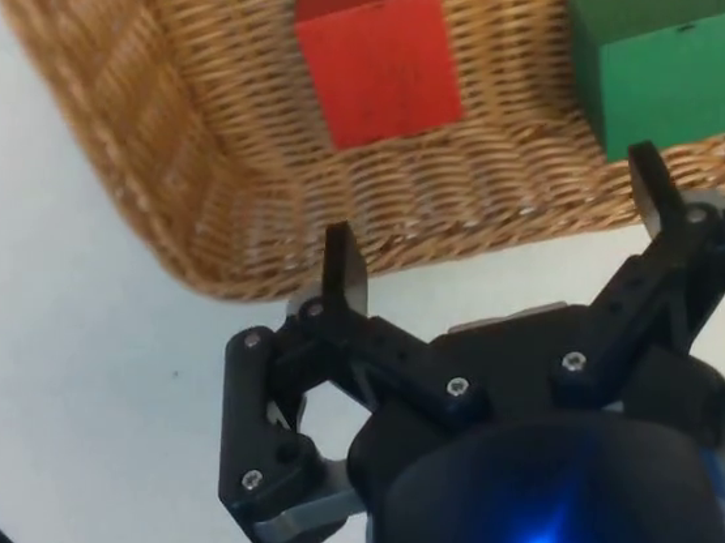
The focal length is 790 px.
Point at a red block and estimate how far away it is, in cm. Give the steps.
Position in the image: (375, 60)
Edge pixels: (308, 67), (449, 38)
Apparent span = sqrt((449 - 308)^2 + (67 - 38)^2) = 144 px
True span: about 4.9 cm
Depth = focal length * true span / apparent span = 790 * 4.9 / 144 = 26.9 cm
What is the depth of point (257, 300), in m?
0.349
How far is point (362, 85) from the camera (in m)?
0.278
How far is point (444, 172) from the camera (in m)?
0.348
